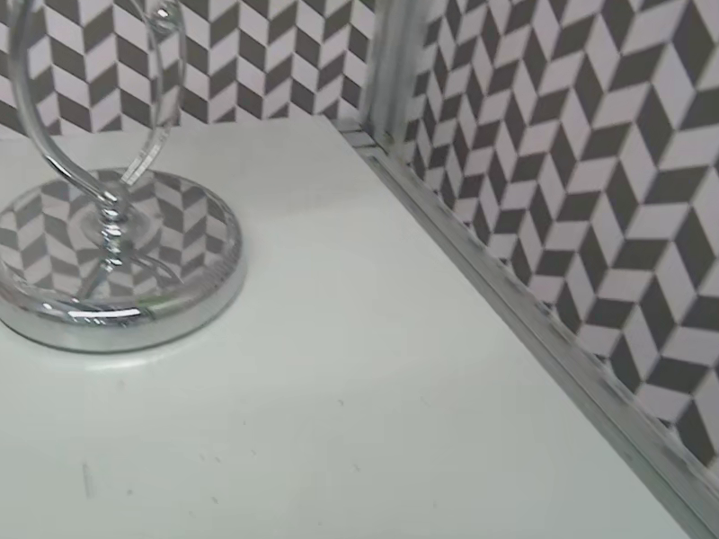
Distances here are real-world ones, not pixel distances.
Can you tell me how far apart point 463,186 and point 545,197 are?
76 millimetres

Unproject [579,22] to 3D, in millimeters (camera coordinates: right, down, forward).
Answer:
(114, -128, 381)

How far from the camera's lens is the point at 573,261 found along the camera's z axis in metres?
0.406

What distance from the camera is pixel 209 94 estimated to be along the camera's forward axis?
1.603 ft

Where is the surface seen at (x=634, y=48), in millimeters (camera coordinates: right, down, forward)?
(132, -105, 355)

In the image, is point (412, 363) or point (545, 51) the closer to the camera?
point (412, 363)

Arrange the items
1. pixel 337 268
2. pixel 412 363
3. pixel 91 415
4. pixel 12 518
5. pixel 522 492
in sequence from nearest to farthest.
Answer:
pixel 12 518 < pixel 91 415 < pixel 522 492 < pixel 412 363 < pixel 337 268

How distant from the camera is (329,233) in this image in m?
0.378

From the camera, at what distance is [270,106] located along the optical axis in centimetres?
52.0

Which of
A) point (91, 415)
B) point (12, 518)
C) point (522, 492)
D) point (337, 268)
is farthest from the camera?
point (337, 268)

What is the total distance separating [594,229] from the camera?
391 mm

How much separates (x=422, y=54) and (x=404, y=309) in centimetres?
23.9

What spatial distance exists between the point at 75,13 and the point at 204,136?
0.127 metres

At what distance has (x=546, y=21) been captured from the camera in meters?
0.400

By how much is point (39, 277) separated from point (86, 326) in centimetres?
3.7

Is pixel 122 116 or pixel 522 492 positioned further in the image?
pixel 122 116

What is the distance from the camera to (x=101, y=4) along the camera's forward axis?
1.375 ft

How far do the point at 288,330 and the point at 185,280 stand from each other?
0.057 metres

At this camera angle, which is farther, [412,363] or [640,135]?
[640,135]

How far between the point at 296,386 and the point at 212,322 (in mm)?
55

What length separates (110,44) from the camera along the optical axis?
1.423 feet

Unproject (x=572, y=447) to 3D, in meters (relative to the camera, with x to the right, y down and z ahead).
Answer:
(0.085, 0.071, 0.284)

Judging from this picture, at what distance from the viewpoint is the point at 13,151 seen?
0.393m
